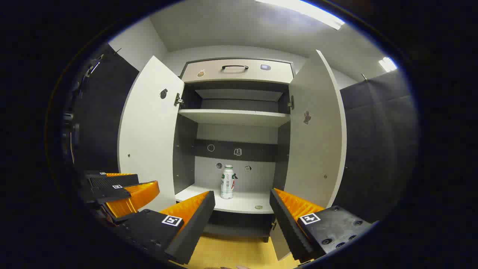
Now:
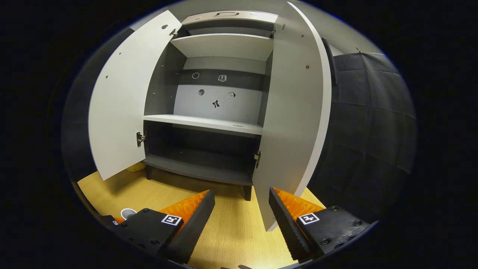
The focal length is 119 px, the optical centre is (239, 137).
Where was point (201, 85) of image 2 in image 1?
[217, 158]
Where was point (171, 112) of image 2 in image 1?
[193, 183]
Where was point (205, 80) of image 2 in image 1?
[221, 153]
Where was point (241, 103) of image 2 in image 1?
[257, 174]
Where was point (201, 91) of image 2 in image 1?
[219, 164]
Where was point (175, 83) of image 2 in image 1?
[192, 154]
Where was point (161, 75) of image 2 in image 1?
[179, 155]
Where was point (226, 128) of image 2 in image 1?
[251, 212]
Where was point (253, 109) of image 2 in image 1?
[268, 178]
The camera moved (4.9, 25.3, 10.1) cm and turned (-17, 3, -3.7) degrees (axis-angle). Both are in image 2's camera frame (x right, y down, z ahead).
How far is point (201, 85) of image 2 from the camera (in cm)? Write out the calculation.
Match in image 1: (217, 158)
Lens distortion: too large to triangulate
Depth by eye ~ 58.4 cm
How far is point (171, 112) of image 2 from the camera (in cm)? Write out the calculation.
Match in image 1: (193, 183)
Lens distortion: too large to triangulate
Depth by eye ~ 59.4 cm
